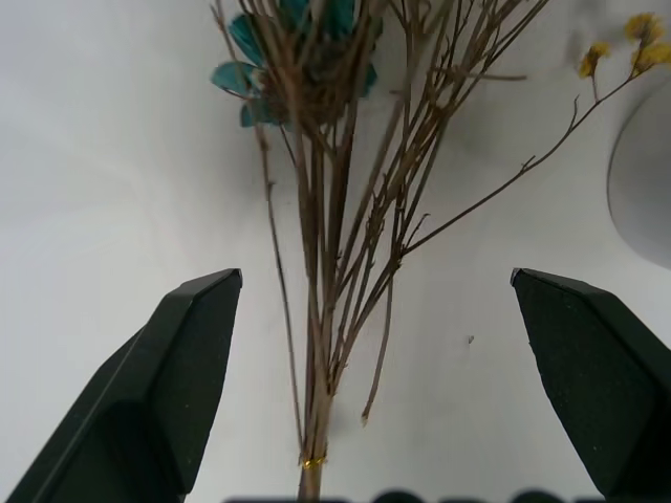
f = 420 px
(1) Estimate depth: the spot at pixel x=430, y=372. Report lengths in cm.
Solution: Approx. 17.2 centimeters
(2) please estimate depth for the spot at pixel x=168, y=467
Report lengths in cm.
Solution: Approx. 6.4 centimeters
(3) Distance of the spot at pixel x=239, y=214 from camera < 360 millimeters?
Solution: Yep
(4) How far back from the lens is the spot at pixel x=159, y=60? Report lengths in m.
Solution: Approx. 0.134 meters
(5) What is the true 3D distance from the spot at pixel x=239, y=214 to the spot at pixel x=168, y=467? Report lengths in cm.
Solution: Approx. 9.9 centimeters
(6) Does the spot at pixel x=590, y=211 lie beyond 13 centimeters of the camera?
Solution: Yep
